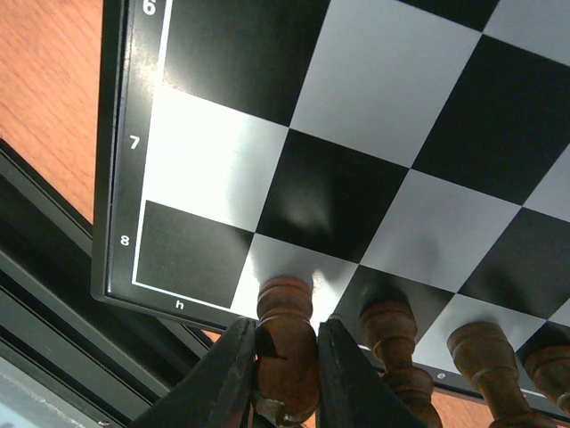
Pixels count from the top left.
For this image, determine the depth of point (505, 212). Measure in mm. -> 90 mm
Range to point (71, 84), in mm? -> 98 mm
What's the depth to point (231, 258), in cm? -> 10.4 cm
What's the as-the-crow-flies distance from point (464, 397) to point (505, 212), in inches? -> 3.1 in
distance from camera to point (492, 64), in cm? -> 7.4 cm
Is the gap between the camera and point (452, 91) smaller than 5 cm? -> nope
